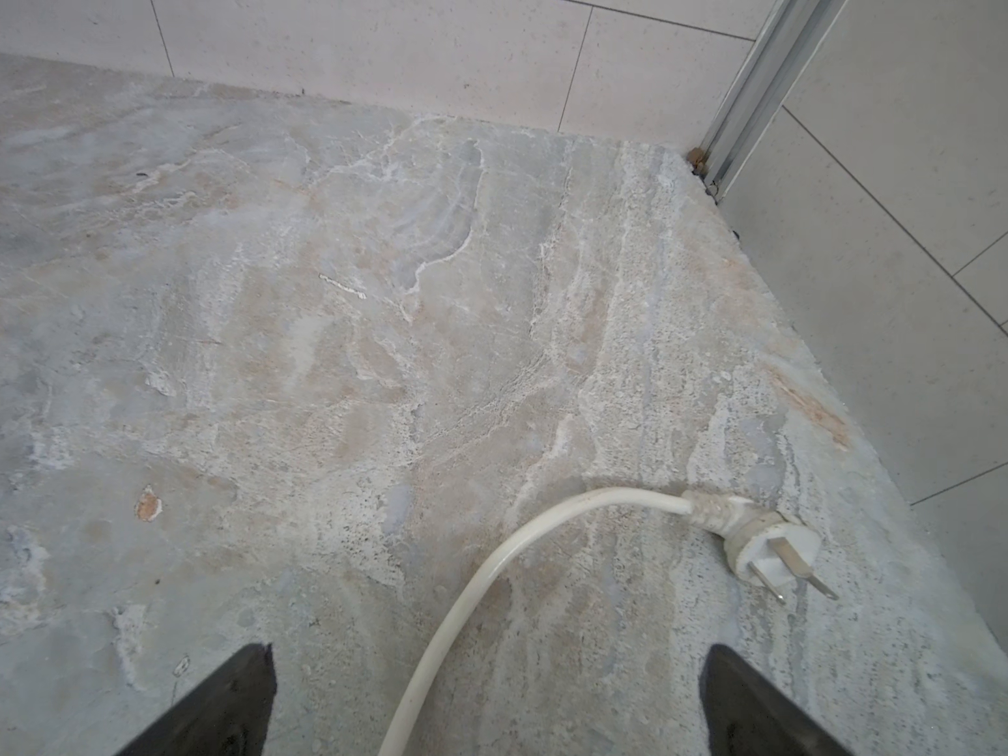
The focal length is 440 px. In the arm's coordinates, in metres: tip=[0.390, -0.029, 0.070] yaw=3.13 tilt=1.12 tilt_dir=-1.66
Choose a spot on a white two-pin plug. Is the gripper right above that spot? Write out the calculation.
White two-pin plug: at (765, 547)
Where the gripper would land: (441, 706)
Error right in the picture ~ 0.118 m
Error up in the picture ~ 0.046 m
Picture right, in the arm's axes = (cos(yaw), sin(yaw)) = (cos(3.13), sin(3.13)) = (-1.000, 0.012)
Picture up, in the arm's axes = (-sin(yaw), cos(yaw)) = (-0.012, -1.000)
Move = error right * picture right + error up * picture up = 0.118 * (-1.000, 0.012) + 0.046 * (-0.012, -1.000) = (-0.119, -0.045) m
Target = tip + move = (0.390, -0.029) + (-0.119, -0.045) = (0.271, -0.074) m
Distance to move = sqrt((-0.119)**2 + (-0.045)**2) = 0.127 m
Lined up (within 0.02 m)? 0.127 >= 0.02, so no
